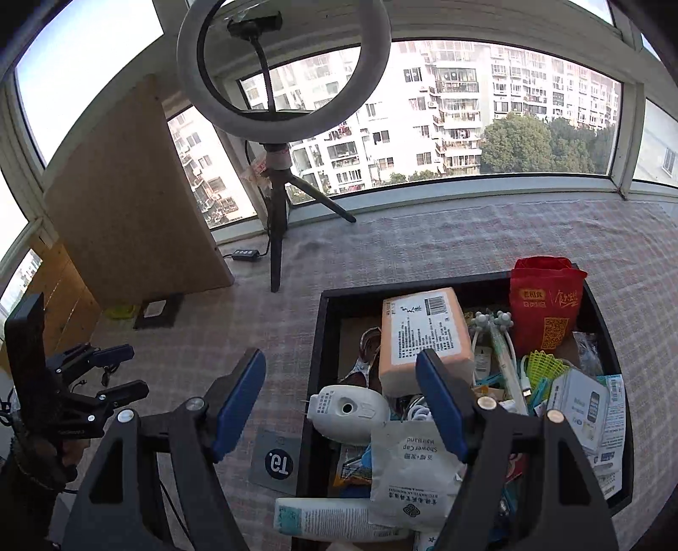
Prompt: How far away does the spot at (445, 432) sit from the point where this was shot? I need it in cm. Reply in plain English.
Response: 7.3 centimeters from the camera.

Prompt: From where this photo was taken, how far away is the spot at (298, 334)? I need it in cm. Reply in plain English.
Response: About 32.3 centimeters from the camera.

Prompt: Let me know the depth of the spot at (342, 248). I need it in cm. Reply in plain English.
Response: Around 40.8 centimeters.

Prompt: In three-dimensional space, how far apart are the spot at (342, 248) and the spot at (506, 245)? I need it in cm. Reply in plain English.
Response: Around 25.4 centimeters.

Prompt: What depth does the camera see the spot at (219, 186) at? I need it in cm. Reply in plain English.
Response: It's roughly 45.0 centimeters from the lens.

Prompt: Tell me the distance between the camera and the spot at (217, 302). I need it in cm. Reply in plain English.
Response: It's about 40.4 centimeters away.

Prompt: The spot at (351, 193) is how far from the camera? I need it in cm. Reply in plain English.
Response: Its depth is about 46.6 centimeters.

